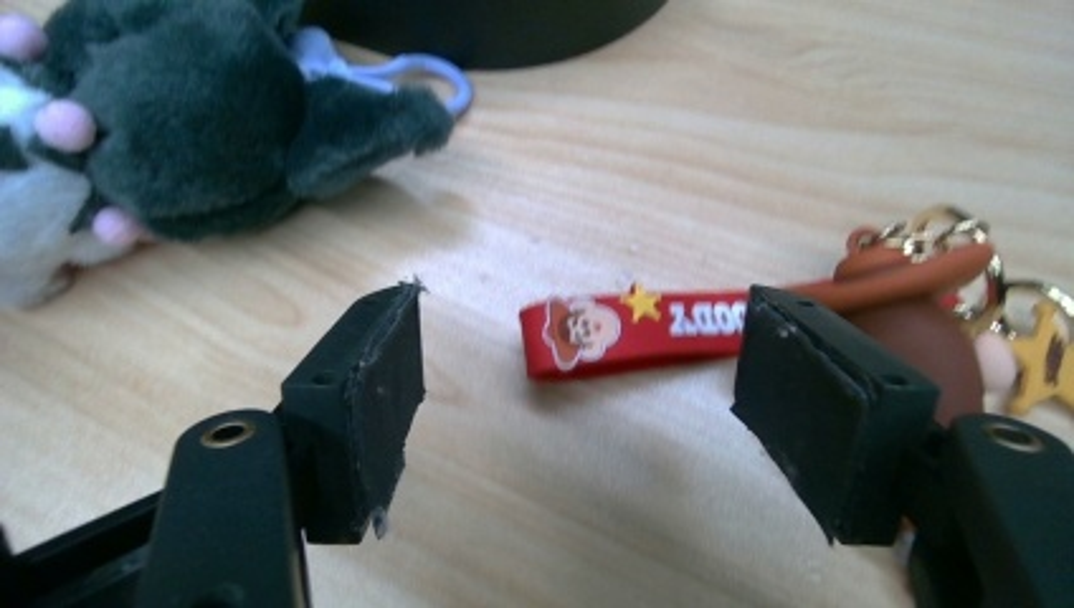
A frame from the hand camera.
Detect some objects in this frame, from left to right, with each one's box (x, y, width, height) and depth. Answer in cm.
dark green plush toy: [28, 0, 425, 241], 12.5 cm
red strap keychain: [519, 220, 476, 160], 12.4 cm

